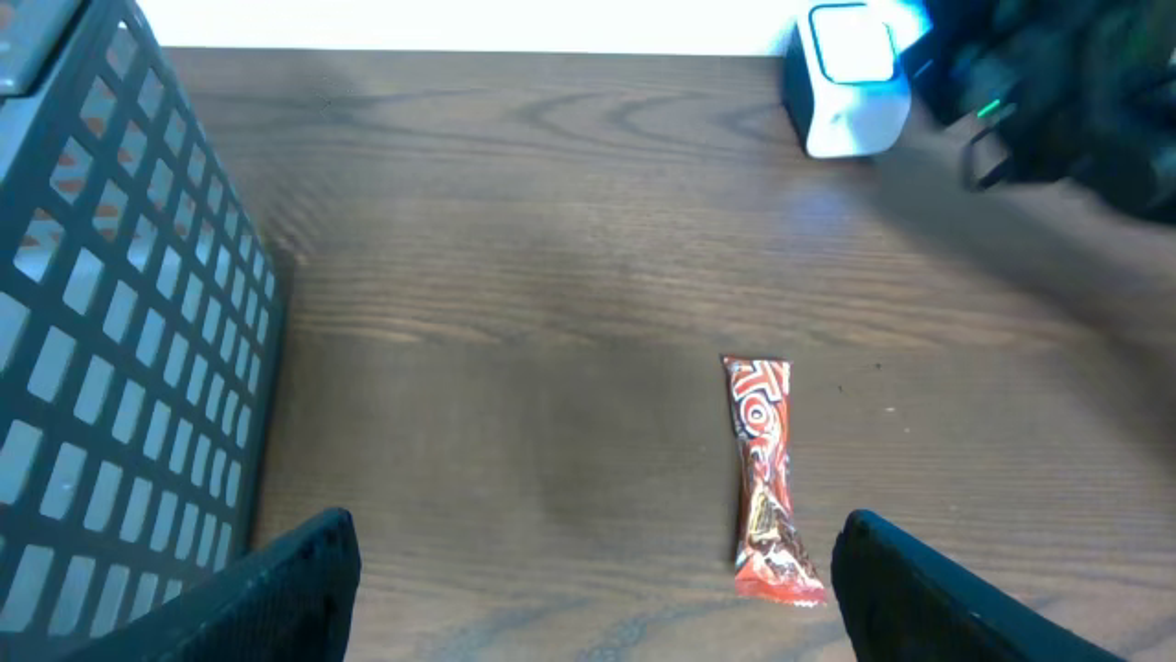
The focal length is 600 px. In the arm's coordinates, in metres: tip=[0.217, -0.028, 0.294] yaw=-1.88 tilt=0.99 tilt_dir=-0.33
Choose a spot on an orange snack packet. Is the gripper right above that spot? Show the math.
Orange snack packet: at (778, 578)
Where the gripper would land: (574, 644)
Offset right in the image ≈ 0.120 m
Offset up in the image ≈ 0.034 m
Image right, in the arm's axes = (cos(yaw), sin(yaw)) = (cos(-1.88), sin(-1.88)) = (-0.304, -0.953)
Image up, in the arm's axes = (-sin(yaw), cos(yaw)) = (0.953, -0.304)
Move = offset right × image right + offset up × image up = 0.120 × (-0.304, -0.953) + 0.034 × (0.953, -0.304) = (-0.004, -0.125) m
Goal = tip + move = (0.217, -0.028) + (-0.004, -0.125) = (0.213, -0.153) m
Length of the move = √((-0.004)² + (-0.125)²) = 0.125 m
Lined up (within 0.02 m)? 0.125 ≥ 0.02, so no
